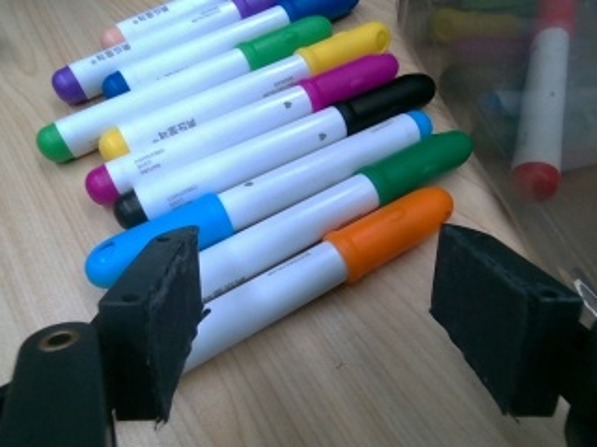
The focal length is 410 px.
- Relative to the camera, is the surface at (277, 49) farther off than the green-capped marker located at (346, 200)? True or false?
- True
- Can you tell how far the orange-capped marker located at (327, 267) is from the camera? No need to be exact.
- Approx. 125 millimetres
- Estimate how far from the lens the surface at (476, 176) is. No need to be exact.
- Approx. 163 millimetres
- More than 250 millimetres between the camera and the surface at (105, 261)? True or false?
- False
- Which is farther out, the surface at (94, 103) or the surface at (400, 325)?
- The surface at (94, 103)
- How distant is the green-capped marker located at (346, 200) from the orange-capped marker located at (327, 267)? No need to be exact.
- Approx. 26 millimetres
- Give the depth of the surface at (25, 125) relative to the camera. No need to be exact.
- Approx. 167 millimetres
